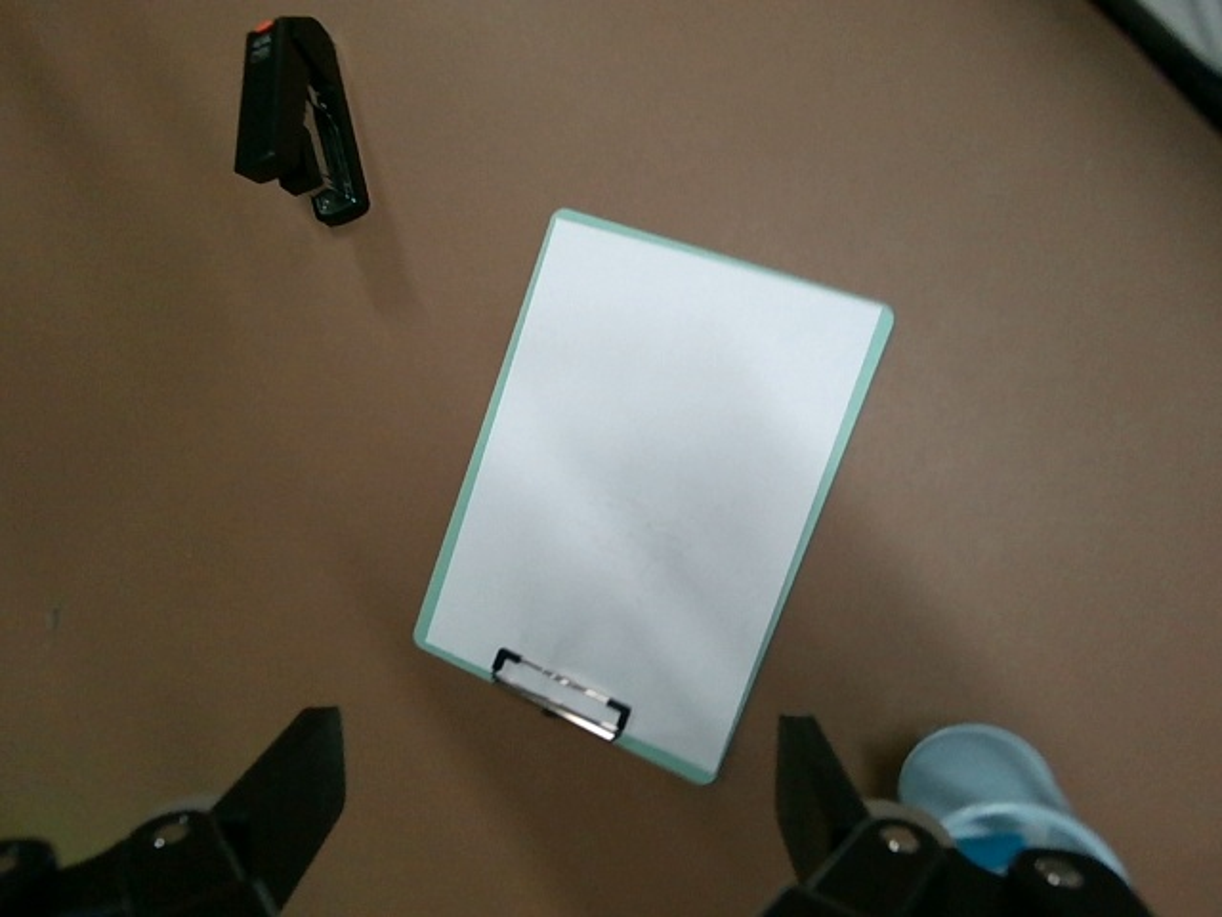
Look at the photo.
Question: Find the distance between the black stapler and the camera. I need it in centimetres.
Answer: Around 46.0 centimetres.

Question: Quick check: width of the clipboard? I need it in centimetres.
Answer: It measures about 22.2 centimetres.

